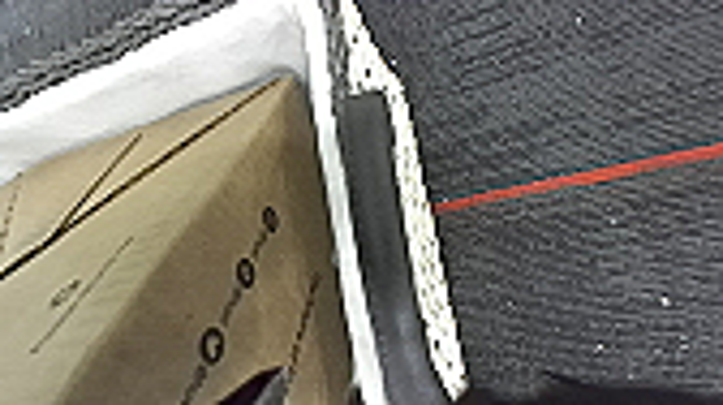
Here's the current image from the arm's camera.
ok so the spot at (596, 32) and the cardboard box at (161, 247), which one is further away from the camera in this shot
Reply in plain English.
The spot at (596, 32), it's more distant.
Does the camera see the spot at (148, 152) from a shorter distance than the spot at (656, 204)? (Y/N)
Y
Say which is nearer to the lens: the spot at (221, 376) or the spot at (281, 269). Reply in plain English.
The spot at (221, 376) is in front.
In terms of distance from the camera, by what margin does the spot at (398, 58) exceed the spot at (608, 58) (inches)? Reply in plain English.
The spot at (398, 58) is 2.3 inches farther back.
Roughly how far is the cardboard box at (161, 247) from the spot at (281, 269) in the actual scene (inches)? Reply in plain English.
Close to 2.3 inches.
